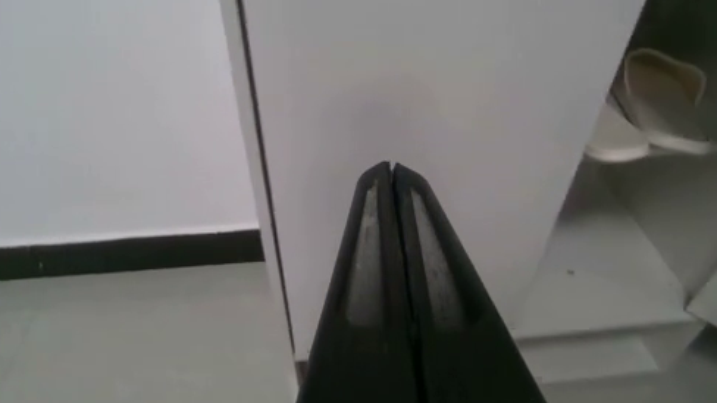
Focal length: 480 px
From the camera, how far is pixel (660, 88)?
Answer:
Looks like 46.5 cm.
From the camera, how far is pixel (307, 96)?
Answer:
Looks like 26.7 cm.
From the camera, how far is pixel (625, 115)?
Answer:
Looks like 44.2 cm.
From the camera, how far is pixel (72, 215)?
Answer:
Looks like 61.6 cm.
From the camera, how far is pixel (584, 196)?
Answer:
Looks like 64.1 cm.
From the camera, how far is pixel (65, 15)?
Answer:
Looks like 46.0 cm.
